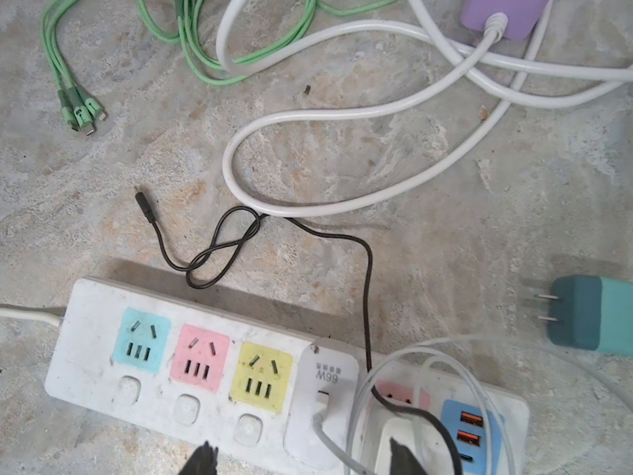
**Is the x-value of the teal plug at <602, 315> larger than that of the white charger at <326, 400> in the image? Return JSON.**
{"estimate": "yes"}

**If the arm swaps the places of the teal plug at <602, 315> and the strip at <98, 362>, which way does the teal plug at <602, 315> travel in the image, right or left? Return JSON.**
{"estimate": "left"}

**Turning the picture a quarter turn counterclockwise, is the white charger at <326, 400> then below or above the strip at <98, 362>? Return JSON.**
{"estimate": "above"}

